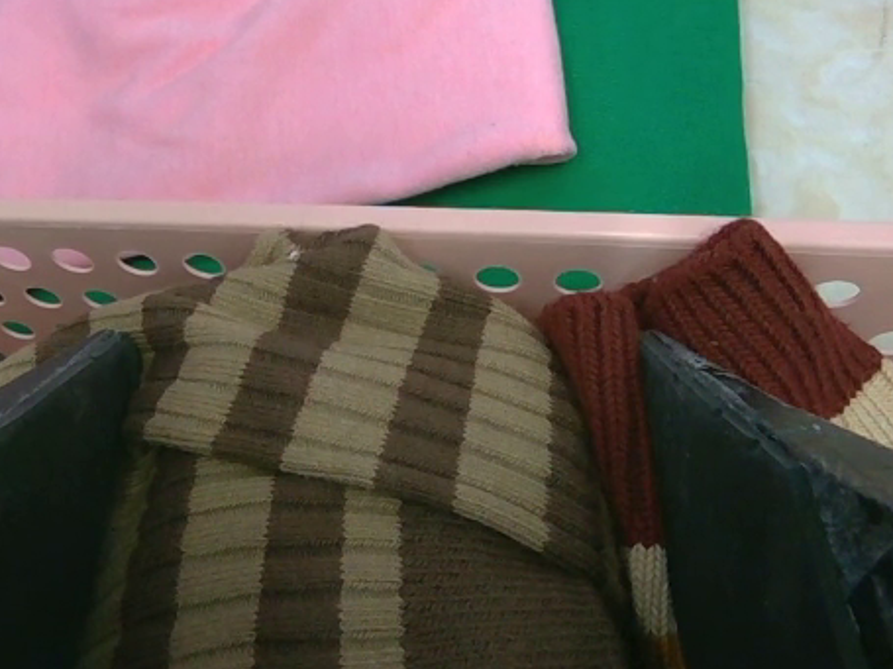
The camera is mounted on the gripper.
**Is a left pan the correct fix for the pink basket at (648, 252) being off-centre?
a. yes
b. no**
b

**If the gripper is at the image centre, which way, left or right, must it move in the image to get away from the pink basket at (648, 252)?
a. left
b. right**
a

